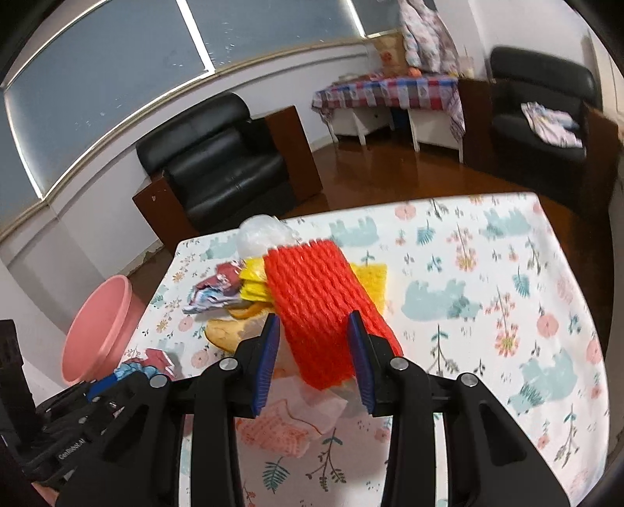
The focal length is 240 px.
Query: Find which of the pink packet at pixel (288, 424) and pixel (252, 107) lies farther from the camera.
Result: pixel (252, 107)
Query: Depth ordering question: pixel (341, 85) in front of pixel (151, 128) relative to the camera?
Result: no
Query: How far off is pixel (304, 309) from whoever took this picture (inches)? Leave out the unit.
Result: 5.0
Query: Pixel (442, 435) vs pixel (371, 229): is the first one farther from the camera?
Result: no
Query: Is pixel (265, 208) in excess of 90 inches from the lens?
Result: no
